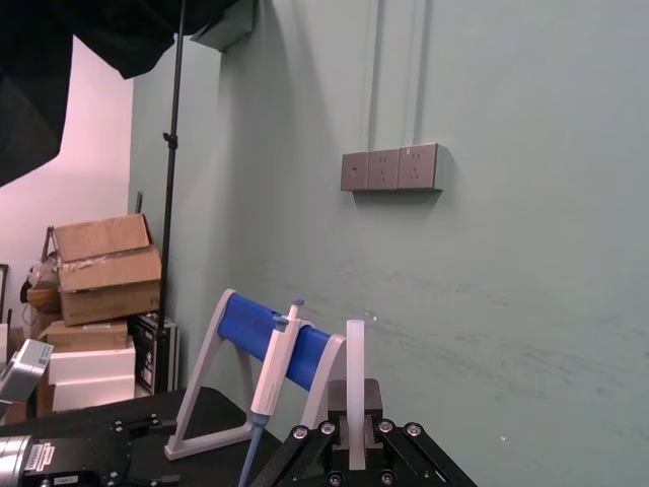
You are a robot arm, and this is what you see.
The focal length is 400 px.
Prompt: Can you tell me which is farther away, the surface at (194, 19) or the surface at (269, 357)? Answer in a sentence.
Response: It would be the surface at (194, 19).

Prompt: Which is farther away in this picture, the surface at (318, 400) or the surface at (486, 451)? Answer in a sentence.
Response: The surface at (486, 451) is further.

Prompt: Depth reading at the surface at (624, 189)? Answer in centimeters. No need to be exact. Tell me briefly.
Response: Roughly 56 centimetres.

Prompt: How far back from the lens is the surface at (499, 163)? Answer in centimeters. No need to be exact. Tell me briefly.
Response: 70 centimetres or so.

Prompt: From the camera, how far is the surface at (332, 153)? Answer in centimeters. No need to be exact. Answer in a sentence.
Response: Its depth is about 102 centimetres.

